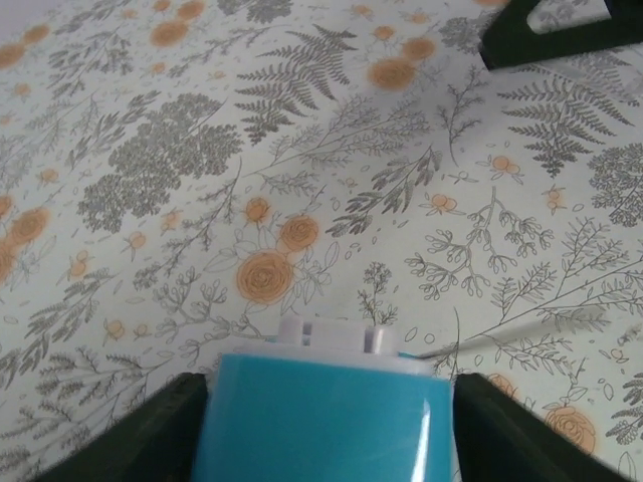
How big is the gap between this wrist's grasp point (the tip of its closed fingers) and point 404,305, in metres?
0.191

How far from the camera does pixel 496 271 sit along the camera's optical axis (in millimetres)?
283

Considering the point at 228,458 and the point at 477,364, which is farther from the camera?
the point at 477,364

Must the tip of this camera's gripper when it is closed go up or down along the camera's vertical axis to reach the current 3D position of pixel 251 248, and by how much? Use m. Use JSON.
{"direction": "up", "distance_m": 0.029}

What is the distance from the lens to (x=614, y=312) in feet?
0.858

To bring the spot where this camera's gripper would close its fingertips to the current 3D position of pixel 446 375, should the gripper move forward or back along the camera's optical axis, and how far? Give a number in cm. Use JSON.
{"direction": "forward", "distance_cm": 16.0}

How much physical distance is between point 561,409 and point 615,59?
29.6cm

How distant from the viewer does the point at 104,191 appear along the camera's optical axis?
0.355 meters

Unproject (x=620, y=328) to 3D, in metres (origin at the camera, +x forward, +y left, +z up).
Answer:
(0.256, -0.179, -0.052)

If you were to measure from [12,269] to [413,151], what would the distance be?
0.319 m

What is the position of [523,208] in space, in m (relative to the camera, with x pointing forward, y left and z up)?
(0.303, -0.142, 0.023)

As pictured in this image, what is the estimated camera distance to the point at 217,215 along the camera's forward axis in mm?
330

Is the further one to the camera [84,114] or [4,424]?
[84,114]

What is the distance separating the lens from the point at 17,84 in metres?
0.436

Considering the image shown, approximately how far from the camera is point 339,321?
279mm

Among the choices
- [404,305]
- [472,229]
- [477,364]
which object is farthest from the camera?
[472,229]

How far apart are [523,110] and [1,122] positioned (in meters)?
0.472

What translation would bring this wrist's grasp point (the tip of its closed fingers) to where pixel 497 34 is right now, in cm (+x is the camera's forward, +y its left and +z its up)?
(5.3, -5.8, 10.5)

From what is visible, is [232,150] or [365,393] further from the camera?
[232,150]

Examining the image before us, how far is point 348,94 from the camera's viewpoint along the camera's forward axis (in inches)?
14.79

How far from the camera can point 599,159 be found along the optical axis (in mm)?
314

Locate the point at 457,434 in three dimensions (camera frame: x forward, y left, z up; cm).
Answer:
(9.0, -2.9, -4.0)

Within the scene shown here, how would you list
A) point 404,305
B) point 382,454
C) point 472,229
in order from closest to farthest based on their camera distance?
point 382,454 < point 404,305 < point 472,229

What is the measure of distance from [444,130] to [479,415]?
0.301 metres

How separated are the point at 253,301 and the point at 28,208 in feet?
0.708

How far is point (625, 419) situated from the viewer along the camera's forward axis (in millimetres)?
234

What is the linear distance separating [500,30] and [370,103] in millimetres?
225
